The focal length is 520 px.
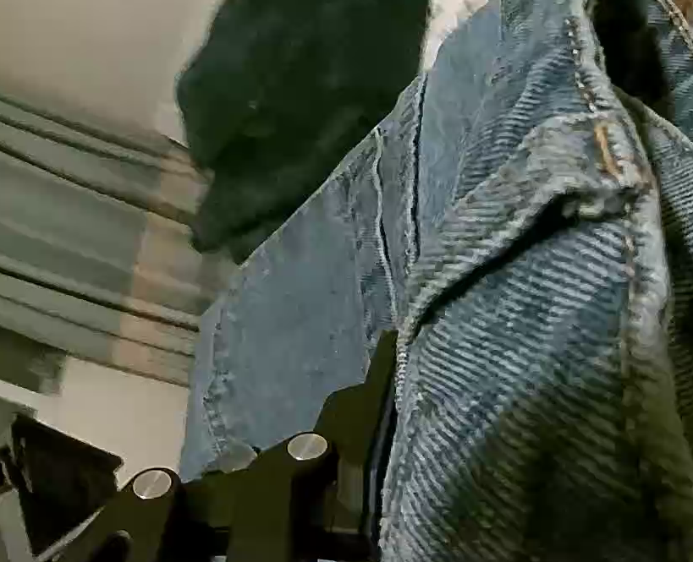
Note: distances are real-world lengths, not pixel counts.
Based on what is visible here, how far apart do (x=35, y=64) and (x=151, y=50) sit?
1.563ft

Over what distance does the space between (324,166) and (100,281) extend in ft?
3.231

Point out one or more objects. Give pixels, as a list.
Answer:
- pants (558, 249)

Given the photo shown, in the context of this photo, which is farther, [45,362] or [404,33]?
[45,362]

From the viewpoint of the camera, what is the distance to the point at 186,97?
1112mm

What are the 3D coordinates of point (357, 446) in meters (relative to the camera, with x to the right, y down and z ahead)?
(0.001, 0.027, 0.083)

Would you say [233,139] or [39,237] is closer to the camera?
[233,139]

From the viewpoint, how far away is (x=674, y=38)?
80 mm

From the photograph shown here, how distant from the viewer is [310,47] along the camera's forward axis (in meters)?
0.869

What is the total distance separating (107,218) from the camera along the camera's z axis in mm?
1567

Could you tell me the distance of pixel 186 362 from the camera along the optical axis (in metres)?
1.456

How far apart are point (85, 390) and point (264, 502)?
4.922 feet

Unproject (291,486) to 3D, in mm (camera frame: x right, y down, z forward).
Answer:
(-10, 31, 75)

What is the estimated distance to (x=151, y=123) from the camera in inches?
64.09

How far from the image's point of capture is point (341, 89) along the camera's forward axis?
0.789 m

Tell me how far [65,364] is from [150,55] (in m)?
0.947

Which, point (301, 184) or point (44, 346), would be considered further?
point (44, 346)

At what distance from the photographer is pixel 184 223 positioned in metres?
1.712
